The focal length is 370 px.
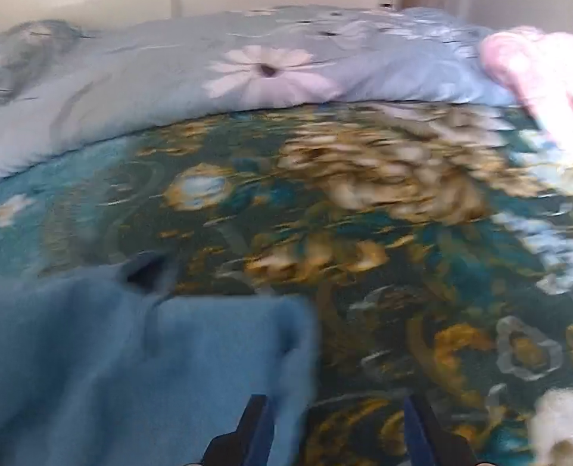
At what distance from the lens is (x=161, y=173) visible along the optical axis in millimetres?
416

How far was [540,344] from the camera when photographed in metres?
0.21

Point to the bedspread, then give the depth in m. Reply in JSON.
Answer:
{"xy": [457, 270], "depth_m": 0.269}

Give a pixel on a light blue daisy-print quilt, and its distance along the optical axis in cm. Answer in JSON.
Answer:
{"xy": [230, 62], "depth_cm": 53.5}

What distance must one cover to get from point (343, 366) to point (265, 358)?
2.90 inches

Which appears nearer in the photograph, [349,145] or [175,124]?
[349,145]

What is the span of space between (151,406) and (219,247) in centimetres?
17.1

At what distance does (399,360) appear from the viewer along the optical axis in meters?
0.21

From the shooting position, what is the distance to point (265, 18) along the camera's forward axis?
103.9 cm

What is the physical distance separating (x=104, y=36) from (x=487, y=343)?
5.476 ft

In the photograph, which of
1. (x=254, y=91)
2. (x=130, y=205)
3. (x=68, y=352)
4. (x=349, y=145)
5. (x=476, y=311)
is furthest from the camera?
(x=254, y=91)

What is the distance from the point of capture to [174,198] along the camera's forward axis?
373 mm

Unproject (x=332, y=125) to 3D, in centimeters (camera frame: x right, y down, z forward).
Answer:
(5.6, -14.4, 46.9)

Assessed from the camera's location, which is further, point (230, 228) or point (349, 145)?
point (349, 145)

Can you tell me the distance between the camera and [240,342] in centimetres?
16.7

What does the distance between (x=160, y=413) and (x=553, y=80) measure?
2.065 feet

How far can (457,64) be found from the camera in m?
0.51

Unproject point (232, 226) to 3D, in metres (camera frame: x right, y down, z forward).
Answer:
(-0.048, -0.006, 0.327)

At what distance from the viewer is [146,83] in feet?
1.76
